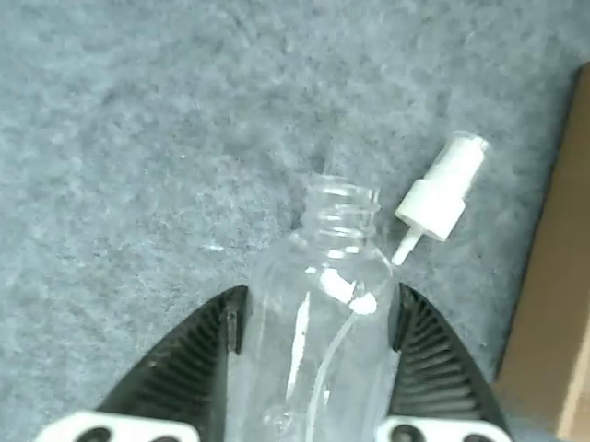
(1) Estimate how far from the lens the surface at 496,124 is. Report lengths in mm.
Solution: 178 mm
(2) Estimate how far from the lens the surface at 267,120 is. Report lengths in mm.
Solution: 165 mm
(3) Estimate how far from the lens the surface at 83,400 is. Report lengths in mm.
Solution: 173 mm
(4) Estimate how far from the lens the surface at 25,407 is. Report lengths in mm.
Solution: 170 mm
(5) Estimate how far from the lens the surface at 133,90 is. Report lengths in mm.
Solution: 157 mm
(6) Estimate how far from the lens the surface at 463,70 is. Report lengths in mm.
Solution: 172 mm
